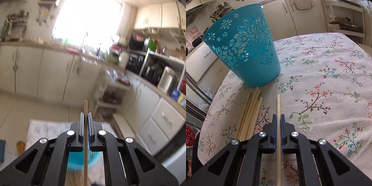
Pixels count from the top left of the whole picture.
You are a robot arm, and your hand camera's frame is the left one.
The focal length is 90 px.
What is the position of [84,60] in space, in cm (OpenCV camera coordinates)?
(-8.1, -32.9, 84.9)

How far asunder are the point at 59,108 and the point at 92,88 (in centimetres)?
53.3

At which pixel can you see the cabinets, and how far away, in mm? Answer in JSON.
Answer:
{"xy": [41, 74], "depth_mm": 915}

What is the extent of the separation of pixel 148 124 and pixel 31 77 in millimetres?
1420

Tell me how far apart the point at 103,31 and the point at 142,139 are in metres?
1.782

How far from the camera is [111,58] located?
1122 millimetres

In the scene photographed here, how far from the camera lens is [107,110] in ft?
3.930

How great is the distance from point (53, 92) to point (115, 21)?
5.727ft

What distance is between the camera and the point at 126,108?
106.5 cm

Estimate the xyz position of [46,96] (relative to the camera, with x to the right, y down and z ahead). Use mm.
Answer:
(-632, 52, 1079)

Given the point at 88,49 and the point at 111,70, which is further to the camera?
the point at 88,49

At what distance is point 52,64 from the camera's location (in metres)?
0.896

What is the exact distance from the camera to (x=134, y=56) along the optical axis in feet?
4.036

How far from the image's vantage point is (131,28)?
1.276m

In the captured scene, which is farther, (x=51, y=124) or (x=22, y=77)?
(x=22, y=77)

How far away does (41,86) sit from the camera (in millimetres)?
992

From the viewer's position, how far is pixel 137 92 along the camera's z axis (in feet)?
3.058

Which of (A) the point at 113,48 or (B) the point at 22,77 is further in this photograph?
(A) the point at 113,48
